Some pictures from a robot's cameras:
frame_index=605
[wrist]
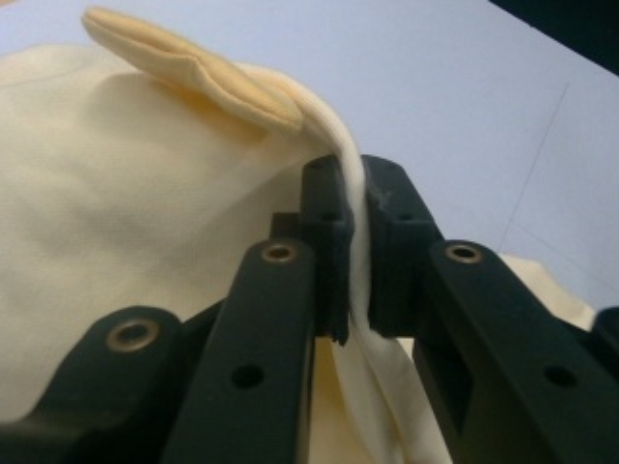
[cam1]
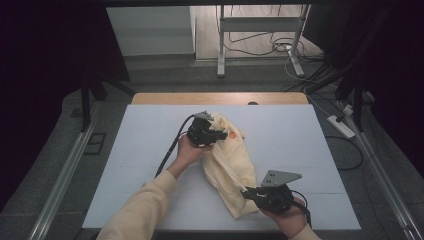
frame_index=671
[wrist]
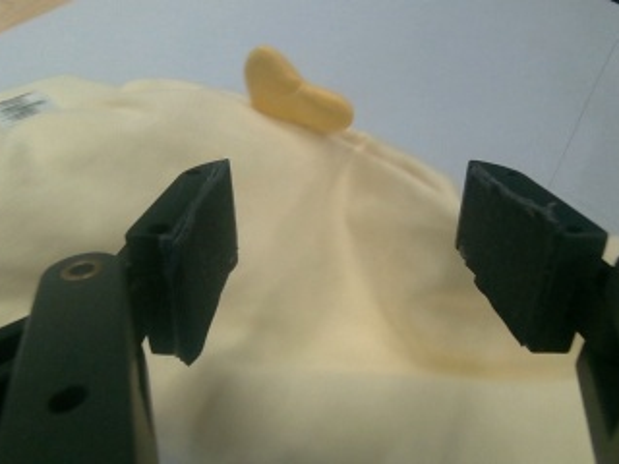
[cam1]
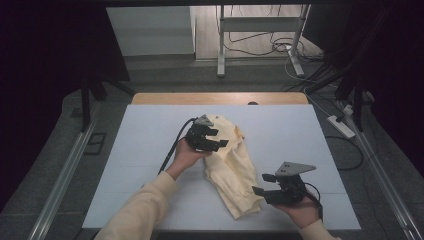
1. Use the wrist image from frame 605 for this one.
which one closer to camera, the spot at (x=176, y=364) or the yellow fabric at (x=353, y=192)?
spot at (x=176, y=364)
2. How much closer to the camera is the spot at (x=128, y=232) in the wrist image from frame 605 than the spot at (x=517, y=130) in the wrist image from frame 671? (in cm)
8.0
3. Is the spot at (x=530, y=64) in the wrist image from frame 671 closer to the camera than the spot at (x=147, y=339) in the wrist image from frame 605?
No.
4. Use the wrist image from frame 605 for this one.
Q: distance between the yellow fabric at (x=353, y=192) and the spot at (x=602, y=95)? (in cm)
35.1
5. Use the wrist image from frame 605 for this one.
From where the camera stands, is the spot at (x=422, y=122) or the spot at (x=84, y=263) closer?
spot at (x=84, y=263)
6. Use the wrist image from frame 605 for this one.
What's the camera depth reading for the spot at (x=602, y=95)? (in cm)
34.3
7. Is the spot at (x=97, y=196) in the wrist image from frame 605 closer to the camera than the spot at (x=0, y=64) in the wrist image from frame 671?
Yes.
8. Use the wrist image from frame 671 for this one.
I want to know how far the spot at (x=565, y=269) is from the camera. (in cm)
8.0
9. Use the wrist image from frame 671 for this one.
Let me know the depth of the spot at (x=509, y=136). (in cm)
25.1
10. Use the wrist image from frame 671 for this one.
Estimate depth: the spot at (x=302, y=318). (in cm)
16.1
